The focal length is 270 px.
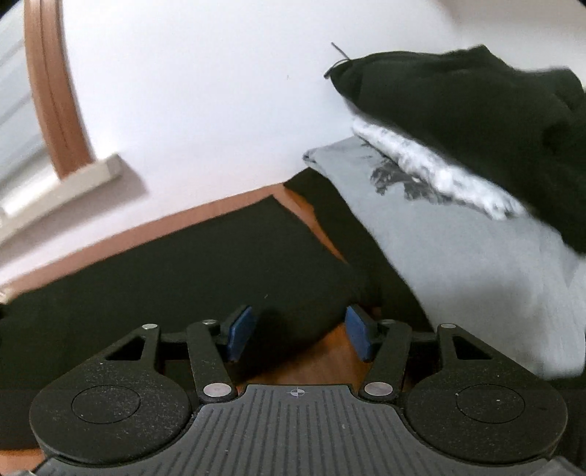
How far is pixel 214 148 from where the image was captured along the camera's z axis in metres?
0.328

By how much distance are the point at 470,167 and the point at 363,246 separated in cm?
10.2

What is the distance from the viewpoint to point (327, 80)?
12.44 inches

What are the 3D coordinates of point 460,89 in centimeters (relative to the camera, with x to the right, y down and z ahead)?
(11.5, -11.3, 14.9)

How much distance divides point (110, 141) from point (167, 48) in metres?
0.140

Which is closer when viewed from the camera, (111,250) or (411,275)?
(411,275)

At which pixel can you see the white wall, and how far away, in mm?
[201,91], 285 mm

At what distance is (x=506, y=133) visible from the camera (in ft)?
0.392

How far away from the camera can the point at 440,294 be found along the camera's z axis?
0.438ft

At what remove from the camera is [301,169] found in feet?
1.219

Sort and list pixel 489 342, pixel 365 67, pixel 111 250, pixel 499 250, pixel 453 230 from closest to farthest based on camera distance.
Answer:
pixel 489 342
pixel 499 250
pixel 453 230
pixel 365 67
pixel 111 250

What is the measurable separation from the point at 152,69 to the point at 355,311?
349 mm

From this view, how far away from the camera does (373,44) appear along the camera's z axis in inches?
11.73

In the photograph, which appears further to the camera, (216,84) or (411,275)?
(216,84)

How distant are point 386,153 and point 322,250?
0.132 metres

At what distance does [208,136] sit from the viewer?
0.318 m

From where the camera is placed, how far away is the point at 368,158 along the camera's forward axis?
27.9cm

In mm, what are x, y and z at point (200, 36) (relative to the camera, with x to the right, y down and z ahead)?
(-123, -258, 246)
